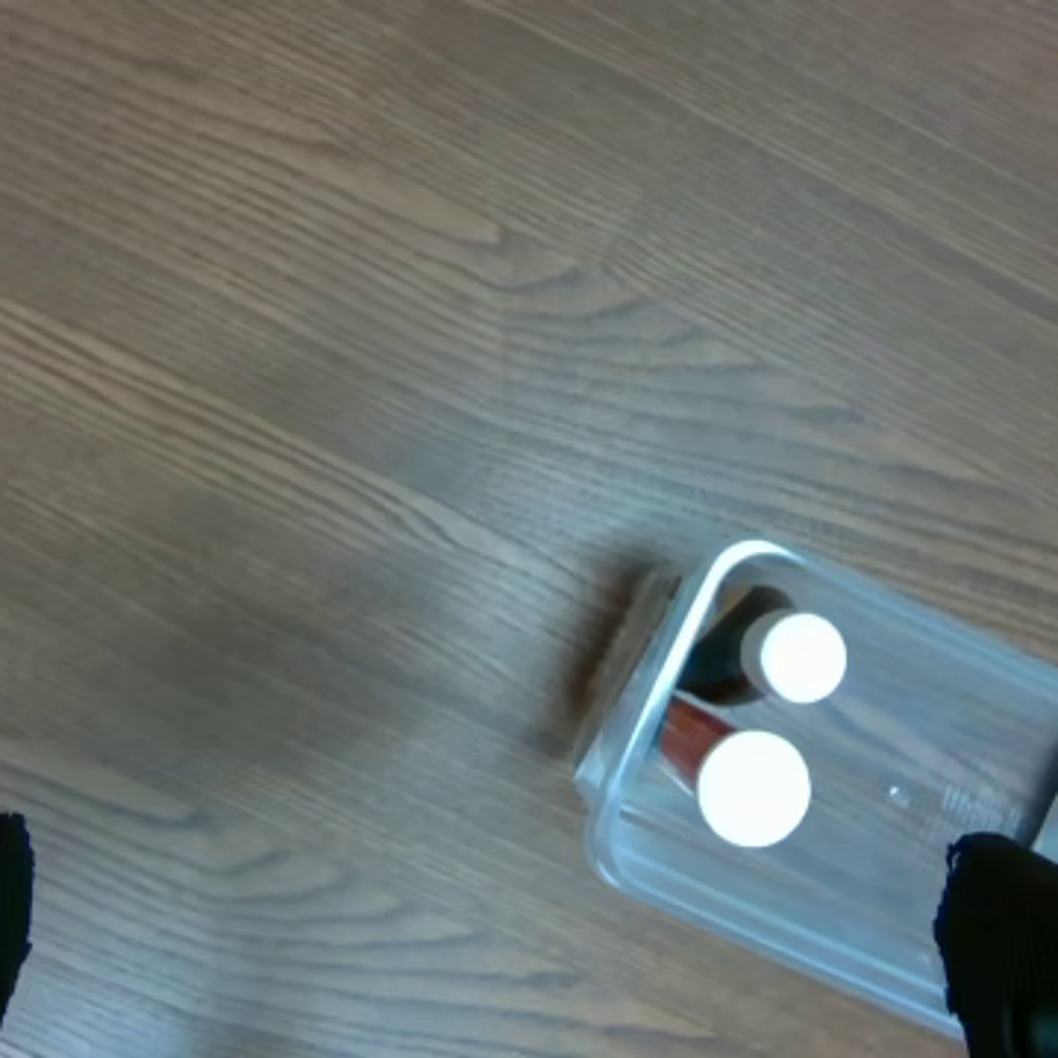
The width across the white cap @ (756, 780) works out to 0.035 metres.
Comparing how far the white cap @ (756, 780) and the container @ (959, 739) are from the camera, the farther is the container.
